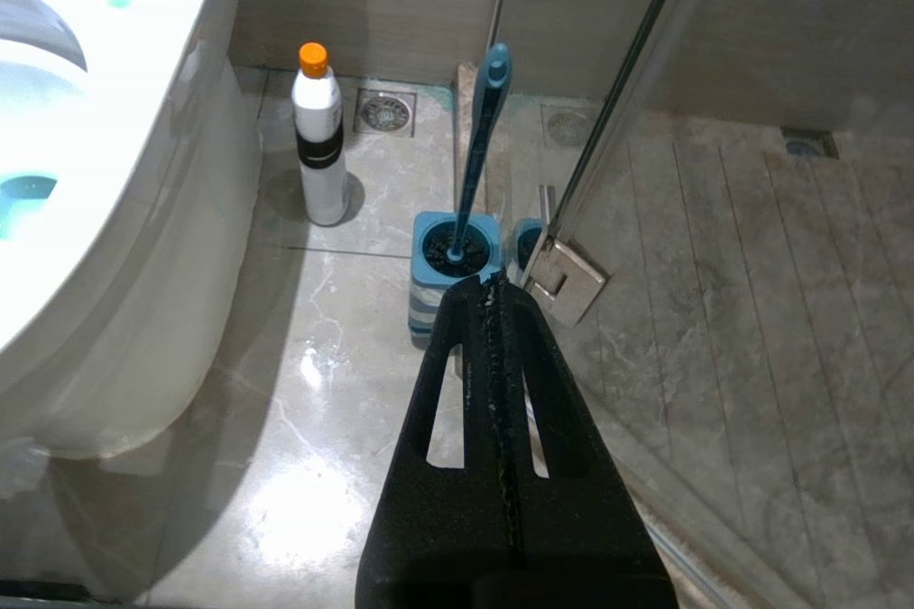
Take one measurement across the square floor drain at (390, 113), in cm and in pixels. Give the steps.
True size: about 9.4 cm
Edge pixels: (355, 110), (413, 115)
Size in the image = sqrt((413 - 355)^2 + (115 - 110)^2) = 58 px
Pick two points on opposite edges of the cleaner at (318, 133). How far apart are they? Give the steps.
True size: about 5.8 cm
Edge pixels: (296, 136), (343, 131)
Size in the image = sqrt((343 - 296)^2 + (136 - 131)^2) = 47 px
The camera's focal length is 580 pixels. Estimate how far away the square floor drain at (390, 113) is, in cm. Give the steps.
Distance = focal length * true size / size in the image = 580 * 9.4 / 58 = 94.0 cm
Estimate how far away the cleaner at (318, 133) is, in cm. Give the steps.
Distance = focal length * true size / size in the image = 580 * 5.8 / 47 = 71.6 cm
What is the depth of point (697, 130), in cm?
32.3
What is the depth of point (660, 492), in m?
0.676
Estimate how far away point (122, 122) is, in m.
0.399
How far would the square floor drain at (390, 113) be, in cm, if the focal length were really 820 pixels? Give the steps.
Distance = focal length * true size / size in the image = 820 * 9.4 / 58 = 132.9 cm
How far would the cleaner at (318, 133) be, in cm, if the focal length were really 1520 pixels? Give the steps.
Distance = focal length * true size / size in the image = 1520 * 5.8 / 47 = 187.6 cm
